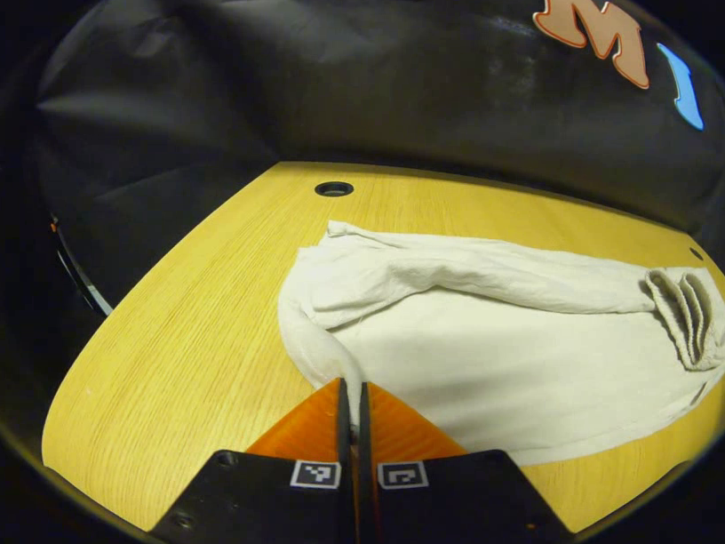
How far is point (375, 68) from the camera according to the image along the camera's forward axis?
281 mm

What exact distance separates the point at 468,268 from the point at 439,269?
0.022m

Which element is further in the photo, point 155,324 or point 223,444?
point 155,324

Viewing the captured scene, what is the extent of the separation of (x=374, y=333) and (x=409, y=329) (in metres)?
0.022

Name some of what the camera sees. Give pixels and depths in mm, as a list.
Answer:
- trousers (503, 358): 154 mm

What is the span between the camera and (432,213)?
312mm

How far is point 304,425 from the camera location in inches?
3.75

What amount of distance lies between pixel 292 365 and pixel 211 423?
0.063 meters

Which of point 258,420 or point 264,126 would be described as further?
point 264,126

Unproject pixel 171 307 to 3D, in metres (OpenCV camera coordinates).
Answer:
(-0.143, 0.031, 0.178)

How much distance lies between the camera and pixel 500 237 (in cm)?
28.2

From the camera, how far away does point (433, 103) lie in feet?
1.057

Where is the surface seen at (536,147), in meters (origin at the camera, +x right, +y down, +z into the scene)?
(0.281, -0.226, 0.354)

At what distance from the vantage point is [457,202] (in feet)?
1.124

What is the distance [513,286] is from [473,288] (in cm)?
3.2

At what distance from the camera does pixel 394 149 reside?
0.396 meters

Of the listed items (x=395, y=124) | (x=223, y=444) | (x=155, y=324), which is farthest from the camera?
(x=395, y=124)

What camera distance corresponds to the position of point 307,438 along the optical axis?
8.6cm
